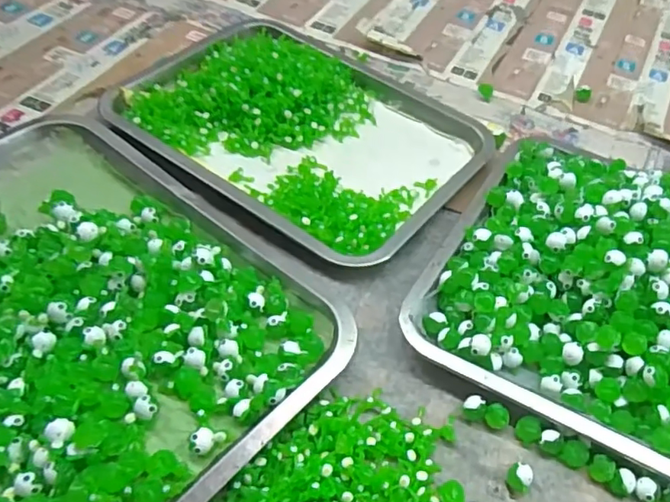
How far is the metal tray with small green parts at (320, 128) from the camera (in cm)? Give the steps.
Edges: (98, 103), (493, 153)
Real size ~ 35.8 cm
Apparent size = sqrt((493 - 98)**2 + (153 - 103)**2) = 398 px
Focal length ~ 580 px
Distance from the camera = focal length * real size / apparent size = 580 * 35.8 / 398 = 52.2 cm
